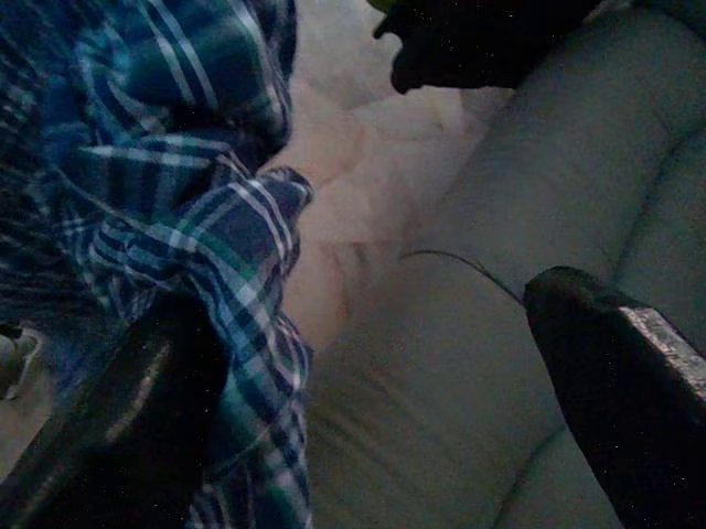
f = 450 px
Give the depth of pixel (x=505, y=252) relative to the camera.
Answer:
About 18.9 inches from the camera.
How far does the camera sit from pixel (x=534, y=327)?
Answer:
Roughly 3.9 inches.
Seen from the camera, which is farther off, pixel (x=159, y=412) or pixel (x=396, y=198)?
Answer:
Pixel (x=396, y=198) is the more distant one.
